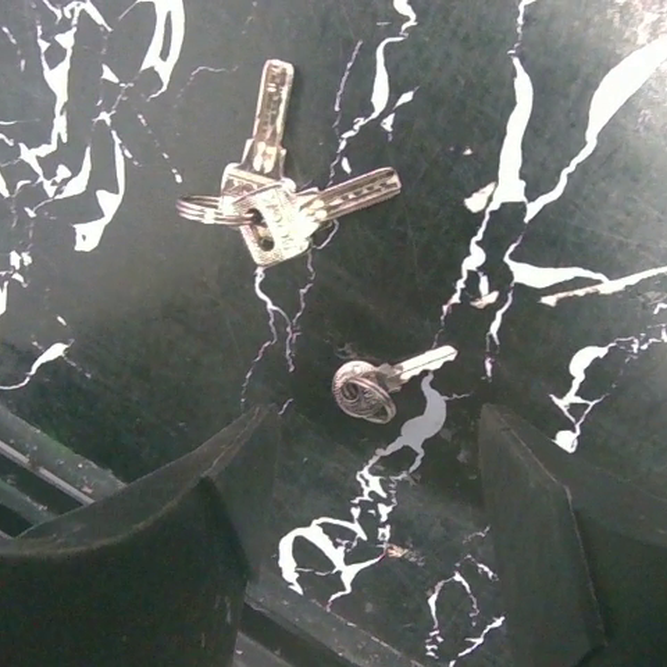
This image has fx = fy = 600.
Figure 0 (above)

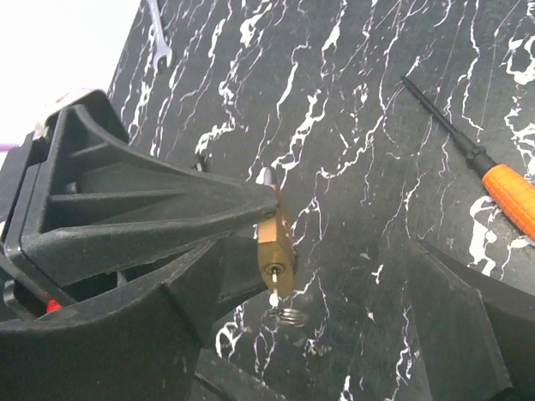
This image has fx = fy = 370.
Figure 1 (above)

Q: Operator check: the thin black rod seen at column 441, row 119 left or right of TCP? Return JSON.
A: {"estimate": "right"}
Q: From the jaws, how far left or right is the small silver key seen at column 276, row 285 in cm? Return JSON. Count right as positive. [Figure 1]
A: {"right_cm": -0.9}
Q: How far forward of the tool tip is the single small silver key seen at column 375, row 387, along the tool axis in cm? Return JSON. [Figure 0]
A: {"estimate_cm": 1.0}
